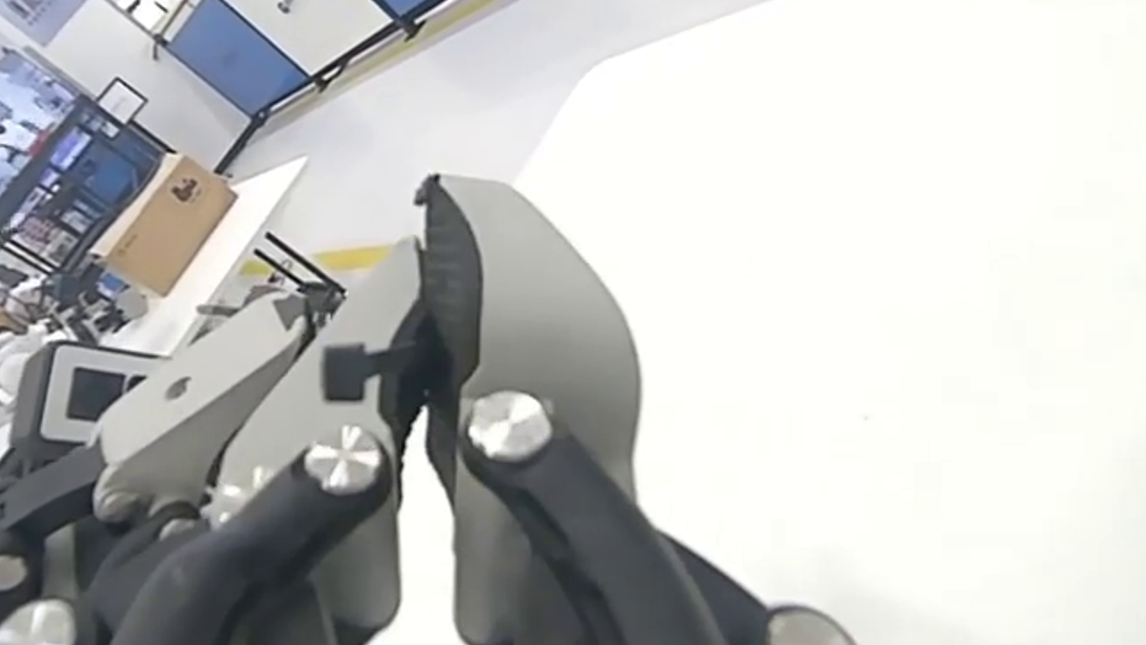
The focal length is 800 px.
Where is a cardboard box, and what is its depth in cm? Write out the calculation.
Position in the image: (157, 235)
Edges: (125, 279), (206, 165)
Span in pixels = √((206 − 125)² + (279 − 165)²) = 140 px
Physical span ≈ 31.9 cm
Distance = focal length × physical span ÷ span in pixels = 800 × 31.9 ÷ 140 = 182.3 cm
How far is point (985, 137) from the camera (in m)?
0.354
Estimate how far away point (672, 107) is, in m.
0.578
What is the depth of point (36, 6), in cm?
426.8
